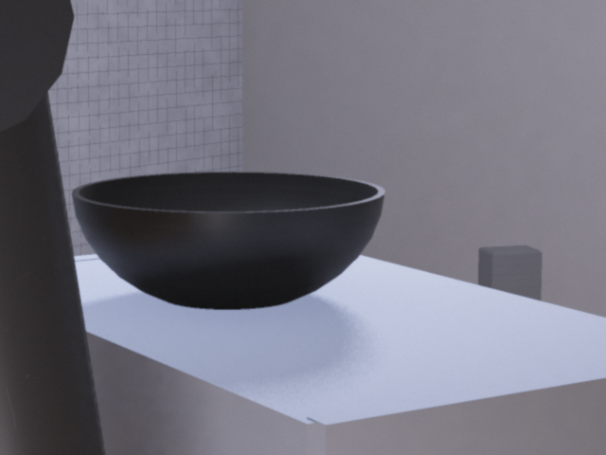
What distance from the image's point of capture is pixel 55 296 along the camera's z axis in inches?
20.47

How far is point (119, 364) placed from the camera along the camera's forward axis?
682mm

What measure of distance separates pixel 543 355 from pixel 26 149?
24.4 centimetres

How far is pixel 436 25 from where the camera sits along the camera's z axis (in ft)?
13.62

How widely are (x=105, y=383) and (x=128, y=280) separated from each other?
2.66 inches

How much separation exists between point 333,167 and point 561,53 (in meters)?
0.73

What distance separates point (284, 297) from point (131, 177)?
118 mm

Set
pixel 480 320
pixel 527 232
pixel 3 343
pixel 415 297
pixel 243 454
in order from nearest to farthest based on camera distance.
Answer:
pixel 3 343 → pixel 243 454 → pixel 480 320 → pixel 415 297 → pixel 527 232

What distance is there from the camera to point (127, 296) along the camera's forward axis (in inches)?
30.71

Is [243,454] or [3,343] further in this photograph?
[243,454]

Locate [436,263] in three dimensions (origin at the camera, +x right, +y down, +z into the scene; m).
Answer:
(0.328, 0.087, 4.235)

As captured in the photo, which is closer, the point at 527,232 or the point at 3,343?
the point at 3,343

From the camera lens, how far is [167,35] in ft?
14.13

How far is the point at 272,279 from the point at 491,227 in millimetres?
3429

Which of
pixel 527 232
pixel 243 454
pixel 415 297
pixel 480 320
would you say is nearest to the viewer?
pixel 243 454

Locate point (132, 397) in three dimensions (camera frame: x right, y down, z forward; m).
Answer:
(-0.067, 0.067, 0.675)

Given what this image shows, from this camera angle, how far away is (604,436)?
24.82 inches

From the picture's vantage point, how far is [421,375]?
63.1 centimetres

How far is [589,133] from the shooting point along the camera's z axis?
12.888ft

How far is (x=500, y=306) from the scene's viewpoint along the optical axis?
75.8cm

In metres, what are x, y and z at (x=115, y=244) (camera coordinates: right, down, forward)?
(-0.080, 0.007, 0.729)

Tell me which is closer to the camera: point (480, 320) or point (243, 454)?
point (243, 454)

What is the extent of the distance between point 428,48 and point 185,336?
138.85 inches
